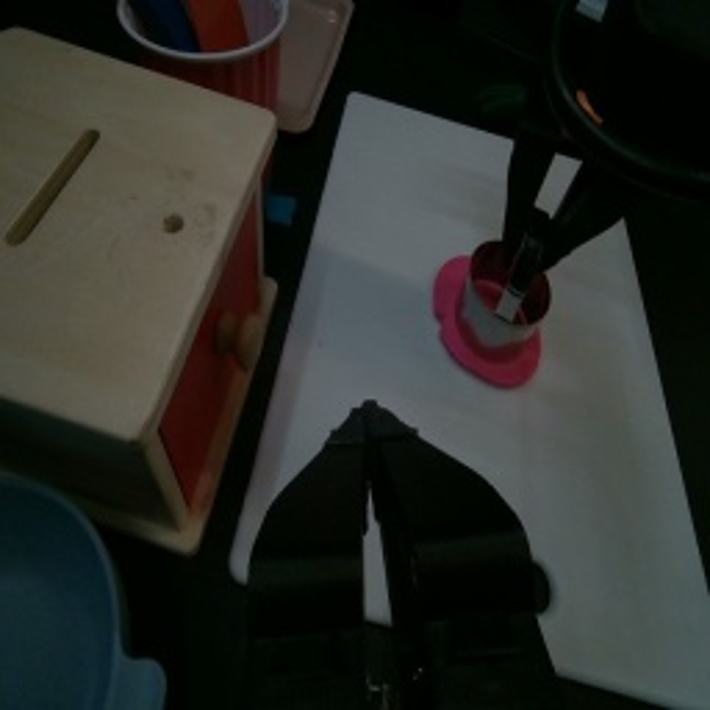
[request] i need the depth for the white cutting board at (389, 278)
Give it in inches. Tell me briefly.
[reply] The estimated depth of the white cutting board at (389, 278) from the camera is 12.7in.
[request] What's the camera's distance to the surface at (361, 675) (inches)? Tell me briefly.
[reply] The surface at (361, 675) sits 2.7in from the camera.
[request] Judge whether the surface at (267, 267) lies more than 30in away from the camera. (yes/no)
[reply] No
